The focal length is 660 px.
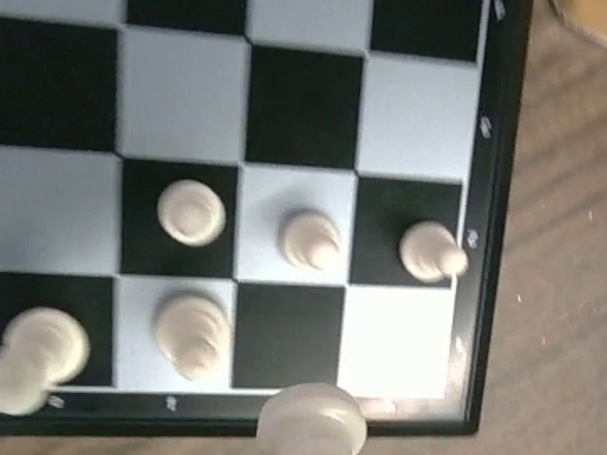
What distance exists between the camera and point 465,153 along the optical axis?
7.40 inches

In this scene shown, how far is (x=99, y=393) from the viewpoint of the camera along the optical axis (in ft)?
0.59

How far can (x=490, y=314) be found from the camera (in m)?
0.20

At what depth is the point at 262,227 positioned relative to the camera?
18.2 centimetres

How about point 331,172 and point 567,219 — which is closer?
point 331,172

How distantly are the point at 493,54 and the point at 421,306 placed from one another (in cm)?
7.3

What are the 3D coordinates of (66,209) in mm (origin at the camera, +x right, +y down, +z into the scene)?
(-61, -4, 173)

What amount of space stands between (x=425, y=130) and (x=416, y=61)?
0.02 meters

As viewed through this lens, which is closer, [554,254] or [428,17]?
[428,17]

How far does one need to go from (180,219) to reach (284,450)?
0.283 ft

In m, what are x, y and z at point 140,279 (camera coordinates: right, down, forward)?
(-0.044, 0.014, 0.178)

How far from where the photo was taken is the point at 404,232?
18.8 centimetres

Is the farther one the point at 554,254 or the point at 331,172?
the point at 554,254

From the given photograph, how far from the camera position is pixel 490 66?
186mm

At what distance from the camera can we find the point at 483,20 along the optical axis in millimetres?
185

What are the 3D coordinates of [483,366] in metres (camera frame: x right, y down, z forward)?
(0.056, 0.043, 0.197)

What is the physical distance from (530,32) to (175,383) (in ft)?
0.49

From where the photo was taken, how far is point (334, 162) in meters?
0.18

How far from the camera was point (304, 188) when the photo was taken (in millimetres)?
182

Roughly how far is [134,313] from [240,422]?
1.72 inches
